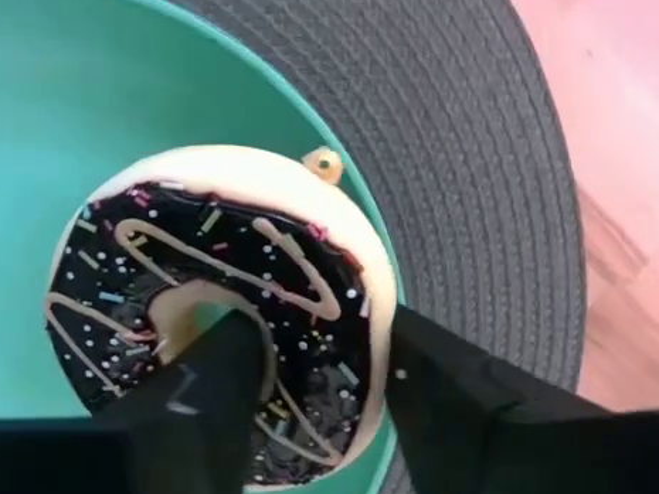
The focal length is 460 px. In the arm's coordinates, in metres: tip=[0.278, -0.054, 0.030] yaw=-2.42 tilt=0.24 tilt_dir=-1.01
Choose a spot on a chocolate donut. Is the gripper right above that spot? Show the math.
Chocolate donut: at (217, 312)
Going straight down, the gripper lands at: (327, 324)
Error right in the picture ≈ -0.024 m
Error up in the picture ≈ 0.006 m
Picture right, in the arm's axes = (cos(yaw), sin(yaw)) = (cos(-2.42), sin(-2.42)) = (-0.751, -0.661)
Picture up, in the arm's axes = (-sin(yaw), cos(yaw)) = (0.661, -0.751)
Move = error right · picture right + error up · picture up = -0.024 · (-0.751, -0.661) + 0.006 · (0.661, -0.751) = (0.022, 0.011) m
New position = tip + move = (0.278, -0.054) + (0.022, 0.011) = (0.300, -0.043) m
Distance to move = √(0.022² + 0.011²) = 0.025 m
Lined up (within 0.02 m)? 0.025 ≥ 0.02, so no
